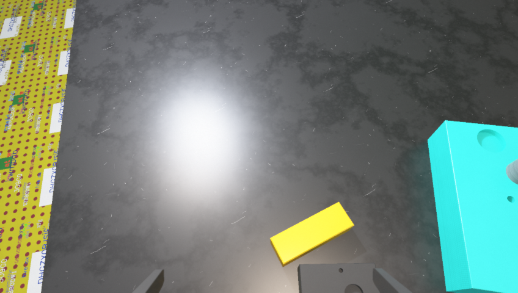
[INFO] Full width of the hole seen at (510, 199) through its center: 0.3 inches
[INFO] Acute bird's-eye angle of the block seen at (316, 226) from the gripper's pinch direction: 27 degrees
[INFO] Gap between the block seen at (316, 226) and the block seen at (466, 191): 4.5 inches
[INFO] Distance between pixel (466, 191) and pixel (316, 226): 7.3 inches
